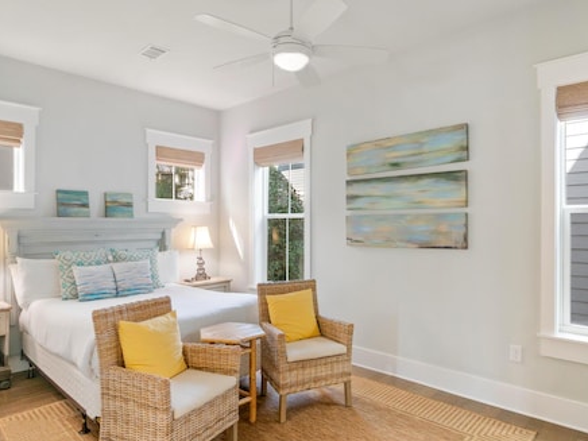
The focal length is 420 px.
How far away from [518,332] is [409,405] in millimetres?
975

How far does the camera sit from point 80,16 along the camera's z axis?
3.34 metres

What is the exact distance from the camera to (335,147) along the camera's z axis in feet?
13.7

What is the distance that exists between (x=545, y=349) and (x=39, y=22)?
441 cm

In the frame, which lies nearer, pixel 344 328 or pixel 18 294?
pixel 344 328

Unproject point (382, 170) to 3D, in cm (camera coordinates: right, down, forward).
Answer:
(81, -45, 371)

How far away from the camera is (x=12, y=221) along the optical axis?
405cm

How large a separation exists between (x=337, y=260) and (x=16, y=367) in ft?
9.87

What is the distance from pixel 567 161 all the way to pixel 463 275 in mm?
1111

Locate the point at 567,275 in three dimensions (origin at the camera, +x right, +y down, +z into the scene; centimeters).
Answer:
(190, 38, 269)

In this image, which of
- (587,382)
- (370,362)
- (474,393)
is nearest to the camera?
(587,382)

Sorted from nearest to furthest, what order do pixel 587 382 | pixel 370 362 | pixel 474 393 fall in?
pixel 587 382 < pixel 474 393 < pixel 370 362

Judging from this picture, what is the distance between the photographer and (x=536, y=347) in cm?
274

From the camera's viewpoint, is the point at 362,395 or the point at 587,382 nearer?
the point at 587,382

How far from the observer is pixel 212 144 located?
565 centimetres

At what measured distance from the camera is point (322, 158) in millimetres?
4298

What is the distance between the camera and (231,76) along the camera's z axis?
4434mm

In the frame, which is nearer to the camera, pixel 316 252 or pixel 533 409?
pixel 533 409

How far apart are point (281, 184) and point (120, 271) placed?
1.96 metres

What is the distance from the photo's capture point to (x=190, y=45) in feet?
12.3

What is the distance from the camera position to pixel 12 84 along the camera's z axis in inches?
166

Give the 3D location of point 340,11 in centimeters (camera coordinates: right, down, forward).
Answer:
(25, -109, 221)

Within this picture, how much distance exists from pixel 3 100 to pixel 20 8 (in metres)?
1.19
